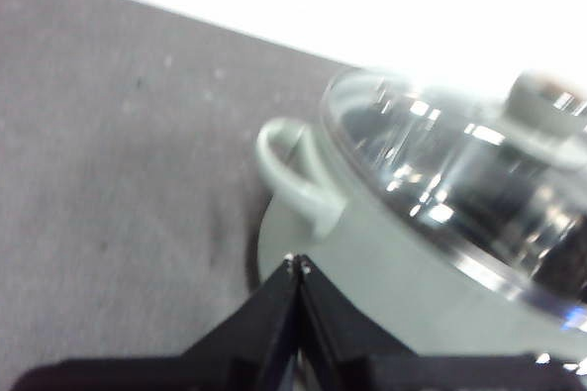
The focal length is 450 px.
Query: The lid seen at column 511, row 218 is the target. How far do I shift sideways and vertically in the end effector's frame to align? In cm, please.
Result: 15.6 centimetres right, 7.0 centimetres down
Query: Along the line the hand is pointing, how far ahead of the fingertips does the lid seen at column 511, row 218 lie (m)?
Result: about 0.183 metres
